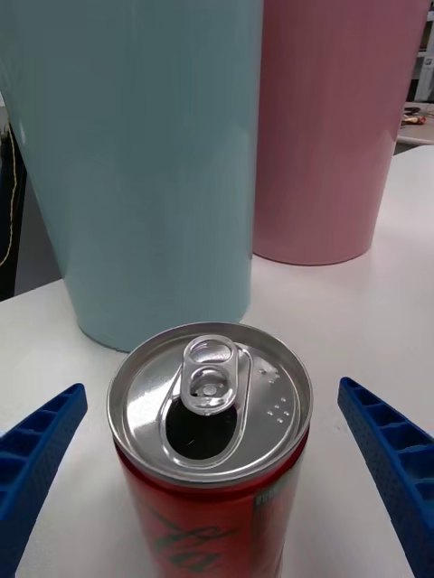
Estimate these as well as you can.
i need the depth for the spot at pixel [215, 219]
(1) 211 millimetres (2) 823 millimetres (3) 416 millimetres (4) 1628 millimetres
(1) 211 millimetres
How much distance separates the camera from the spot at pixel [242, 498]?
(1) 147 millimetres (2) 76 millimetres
(2) 76 millimetres
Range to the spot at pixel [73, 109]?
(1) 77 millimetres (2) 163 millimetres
(2) 163 millimetres
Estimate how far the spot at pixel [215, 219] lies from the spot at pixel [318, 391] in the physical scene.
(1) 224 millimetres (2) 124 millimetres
(2) 124 millimetres
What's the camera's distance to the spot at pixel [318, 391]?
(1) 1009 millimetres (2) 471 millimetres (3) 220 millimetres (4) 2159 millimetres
(3) 220 millimetres
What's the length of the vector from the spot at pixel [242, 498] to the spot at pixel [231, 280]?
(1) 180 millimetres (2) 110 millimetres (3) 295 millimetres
(1) 180 millimetres
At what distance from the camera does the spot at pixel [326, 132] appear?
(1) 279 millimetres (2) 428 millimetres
(1) 279 millimetres
